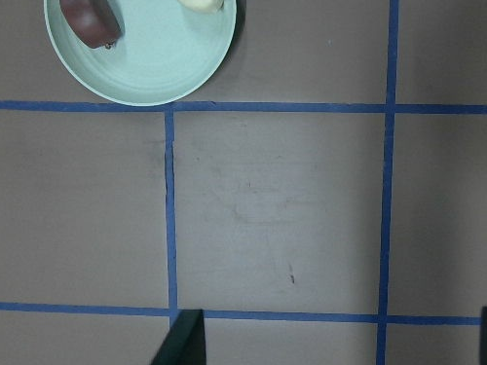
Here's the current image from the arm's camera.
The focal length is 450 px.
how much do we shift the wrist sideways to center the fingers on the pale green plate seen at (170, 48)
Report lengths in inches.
left by 6.1
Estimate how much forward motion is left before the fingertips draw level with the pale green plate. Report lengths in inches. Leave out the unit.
13.3
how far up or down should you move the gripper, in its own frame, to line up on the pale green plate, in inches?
up by 5.5
